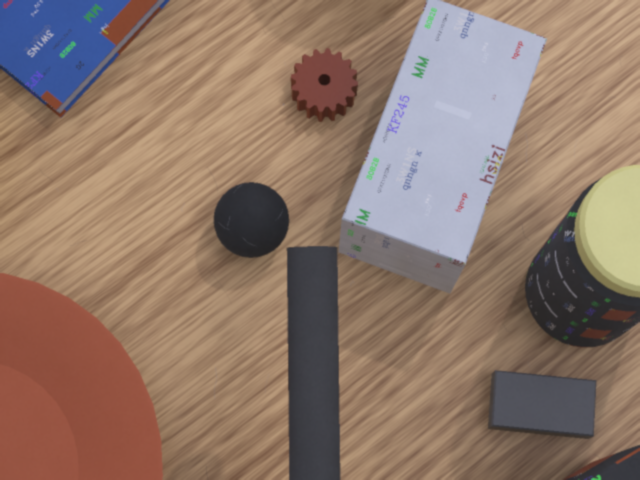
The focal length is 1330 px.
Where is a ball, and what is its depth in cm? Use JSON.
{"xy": [251, 220], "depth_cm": 67.9}
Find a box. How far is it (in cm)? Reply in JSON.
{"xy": [440, 145], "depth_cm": 65.5}
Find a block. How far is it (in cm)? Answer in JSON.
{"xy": [542, 404], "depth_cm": 68.2}
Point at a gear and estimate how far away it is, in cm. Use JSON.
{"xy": [319, 76], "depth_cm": 72.1}
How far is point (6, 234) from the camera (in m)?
0.716
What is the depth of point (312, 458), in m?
0.562
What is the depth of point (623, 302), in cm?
58.6
